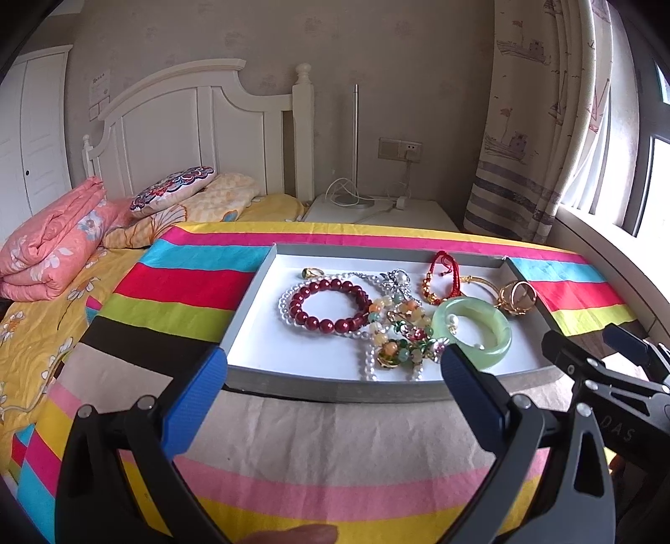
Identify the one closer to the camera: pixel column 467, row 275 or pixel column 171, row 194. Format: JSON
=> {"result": "pixel column 467, row 275"}
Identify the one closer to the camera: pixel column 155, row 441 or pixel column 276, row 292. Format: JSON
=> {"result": "pixel column 155, row 441"}
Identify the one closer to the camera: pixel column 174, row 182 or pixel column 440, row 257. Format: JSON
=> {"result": "pixel column 440, row 257"}
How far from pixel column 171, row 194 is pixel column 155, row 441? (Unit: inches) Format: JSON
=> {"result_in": 35.3}
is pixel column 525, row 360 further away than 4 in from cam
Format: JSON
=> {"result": true}
